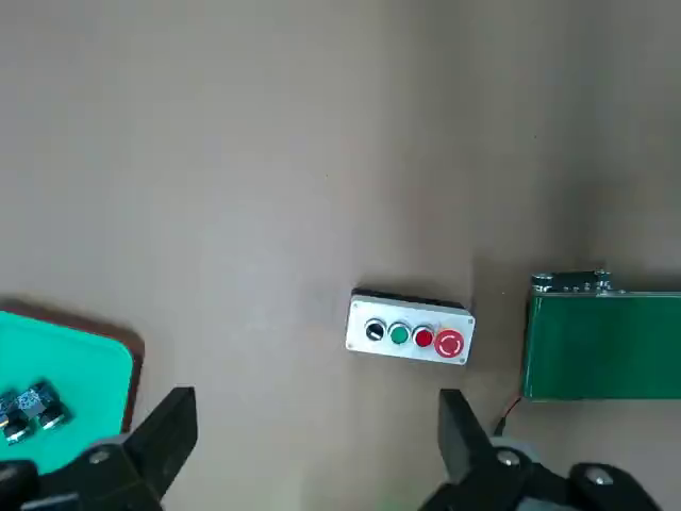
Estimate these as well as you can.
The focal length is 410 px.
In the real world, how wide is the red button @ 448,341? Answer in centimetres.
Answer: 3.8
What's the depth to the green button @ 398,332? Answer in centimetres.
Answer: 55.4
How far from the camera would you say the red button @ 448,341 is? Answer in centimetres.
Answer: 54.8
